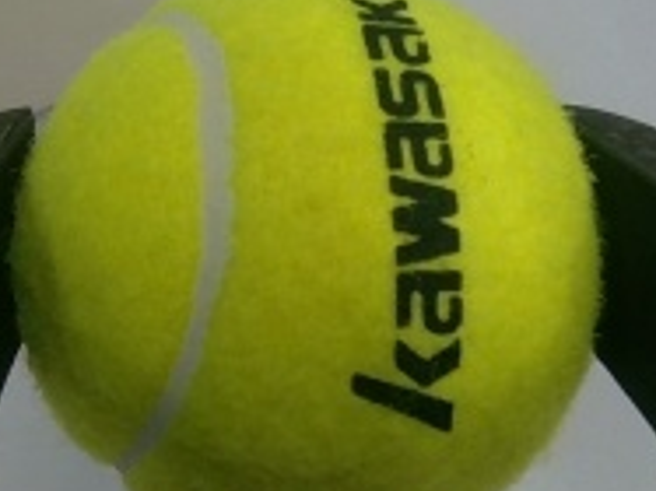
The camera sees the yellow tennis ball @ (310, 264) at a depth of 7.0 cm.
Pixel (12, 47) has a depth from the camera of 17.0 cm.
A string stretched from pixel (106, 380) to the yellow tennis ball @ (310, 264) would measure 2.5 cm.
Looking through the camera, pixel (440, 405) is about 7.3 cm away.
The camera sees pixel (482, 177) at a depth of 7.4 cm.
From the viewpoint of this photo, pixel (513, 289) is 7.4 cm away.
